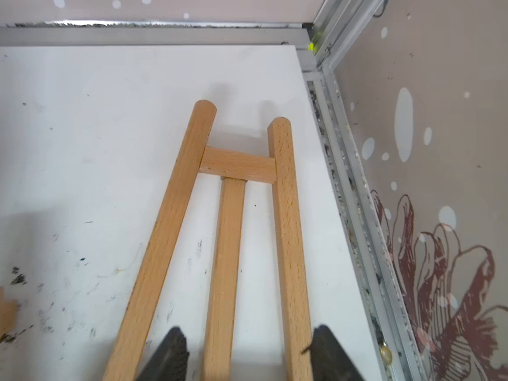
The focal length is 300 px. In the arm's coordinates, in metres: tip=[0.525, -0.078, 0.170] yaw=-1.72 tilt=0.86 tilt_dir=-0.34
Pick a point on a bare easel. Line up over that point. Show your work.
Bare easel: pixel (224, 259)
Going straight down, the gripper lands at: (210, 315)
Offset right in the image ≈ 0.008 m
Offset up in the image ≈ 0.038 m
Image right, in the arm's axes = (cos(yaw), sin(yaw)) = (cos(-1.72), sin(-1.72)) = (-0.149, -0.989)
Image up, in the arm's axes = (-sin(yaw), cos(yaw)) = (0.989, -0.149)
Move = offset right × image right + offset up × image up = 0.008 × (-0.149, -0.989) + 0.038 × (0.989, -0.149) = (0.036, -0.014) m
New position = tip + move = (0.525, -0.078) + (0.036, -0.014) = (0.561, -0.092) m
Length of the move = √(0.036² + (-0.014)²) = 0.039 m
Lined up to begin with (within 0.02 m)? 0.039 ≥ 0.02, so no
